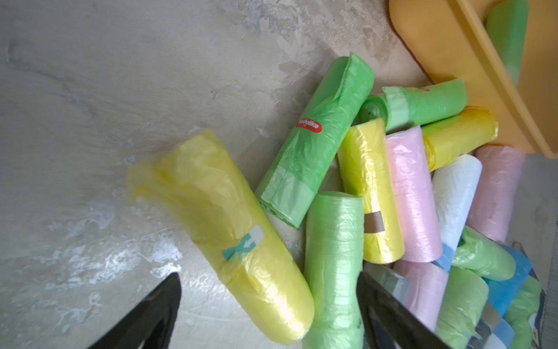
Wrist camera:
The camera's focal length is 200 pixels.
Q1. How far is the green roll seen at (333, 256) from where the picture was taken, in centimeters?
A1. 15.9 centimeters or so.

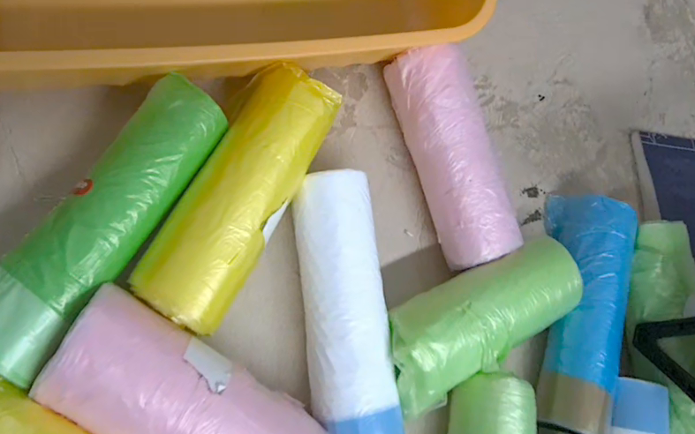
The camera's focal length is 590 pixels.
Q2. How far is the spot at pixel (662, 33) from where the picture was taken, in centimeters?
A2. 53.0 centimeters or so.

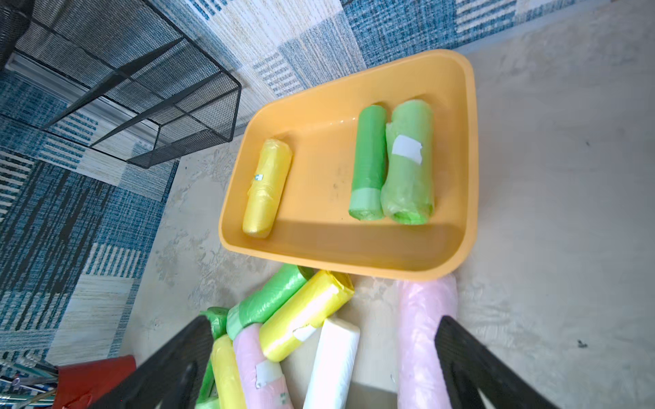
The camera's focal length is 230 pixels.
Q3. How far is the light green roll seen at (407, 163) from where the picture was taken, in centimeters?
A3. 25.9 centimeters or so.

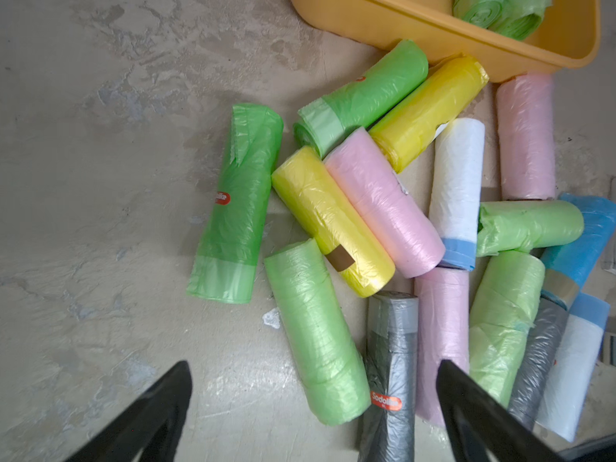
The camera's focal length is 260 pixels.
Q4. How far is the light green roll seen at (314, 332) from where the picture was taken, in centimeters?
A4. 19.9 centimeters or so.

